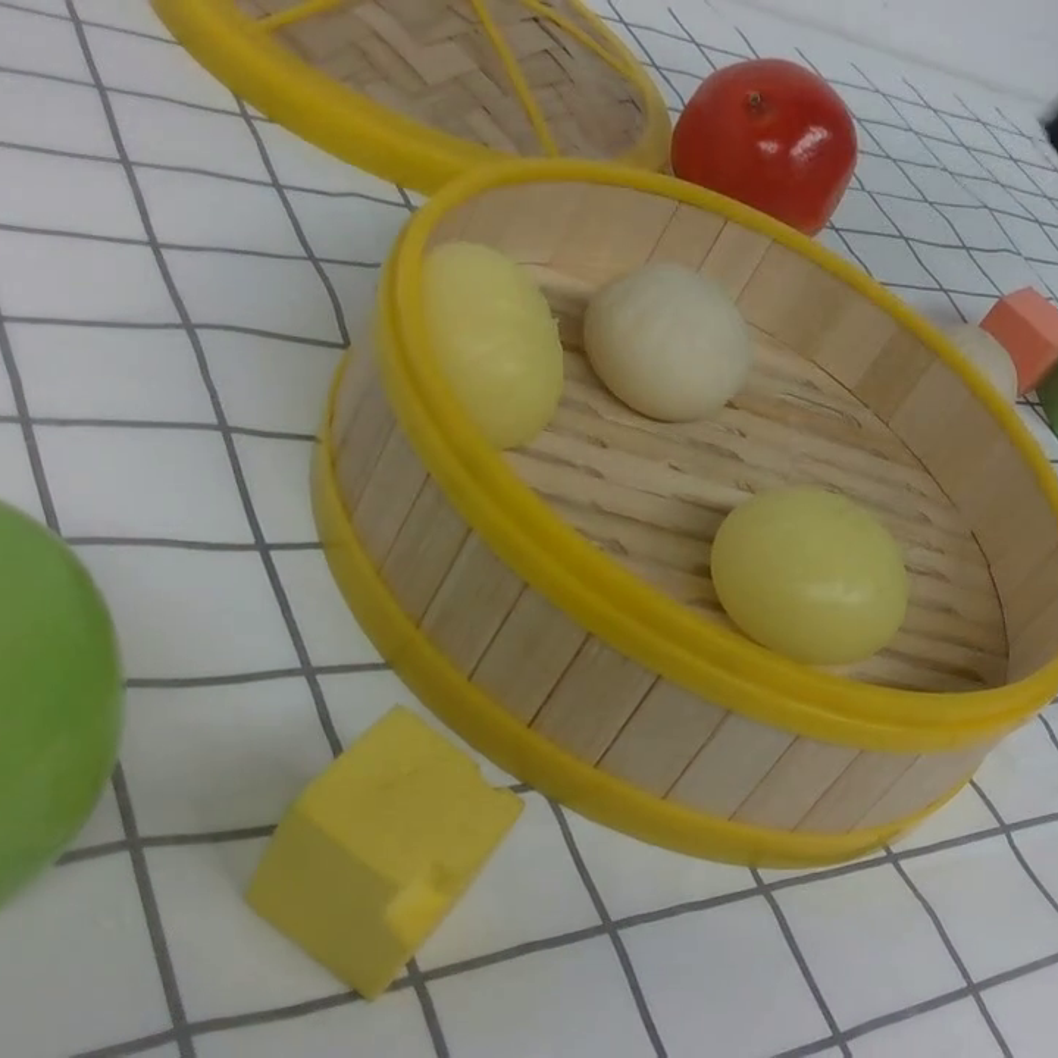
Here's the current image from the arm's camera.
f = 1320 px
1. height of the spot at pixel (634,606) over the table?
6.2 cm.
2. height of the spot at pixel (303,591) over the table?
0.0 cm.
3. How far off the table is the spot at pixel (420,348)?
6.2 cm.
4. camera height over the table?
24.5 cm.
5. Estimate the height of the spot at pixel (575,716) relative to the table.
2.6 cm.
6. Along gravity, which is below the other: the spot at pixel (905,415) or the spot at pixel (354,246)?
The spot at pixel (354,246).
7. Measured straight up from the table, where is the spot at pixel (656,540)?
2.5 cm.
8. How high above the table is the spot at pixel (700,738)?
3.9 cm.
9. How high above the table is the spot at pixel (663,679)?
5.1 cm.
